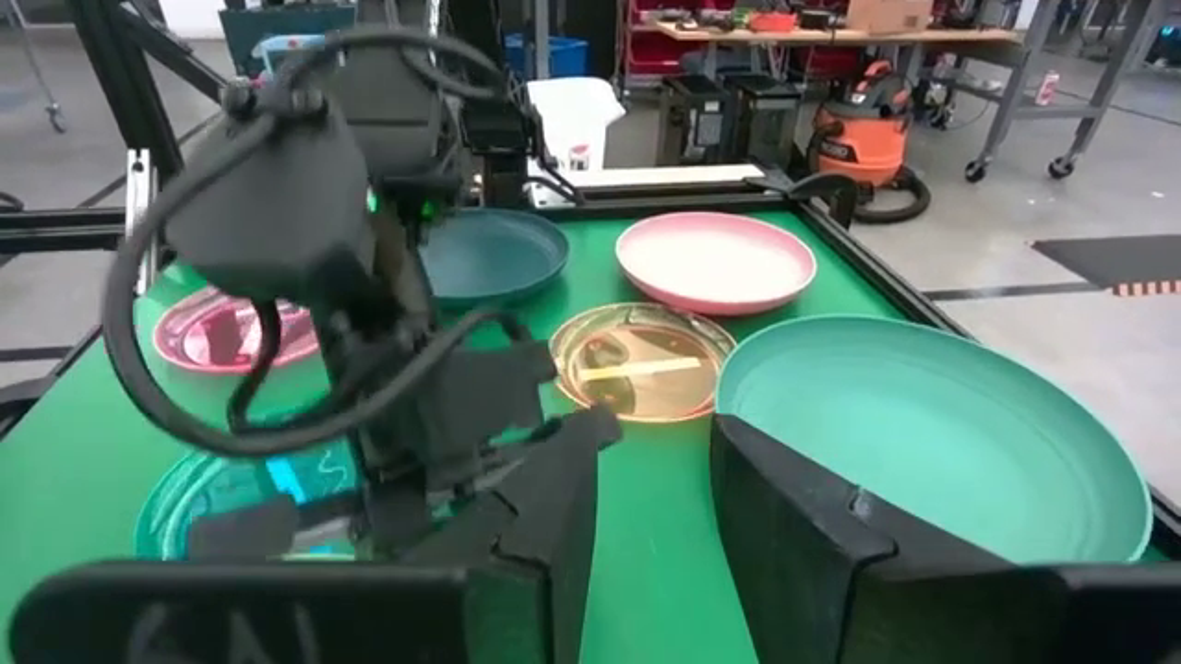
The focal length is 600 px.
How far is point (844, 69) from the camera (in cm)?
344.3
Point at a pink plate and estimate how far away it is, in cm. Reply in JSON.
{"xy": [715, 264], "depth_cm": 62.9}
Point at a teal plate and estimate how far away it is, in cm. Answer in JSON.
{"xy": [888, 397], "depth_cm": 44.4}
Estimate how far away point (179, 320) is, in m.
0.507
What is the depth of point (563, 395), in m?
0.451
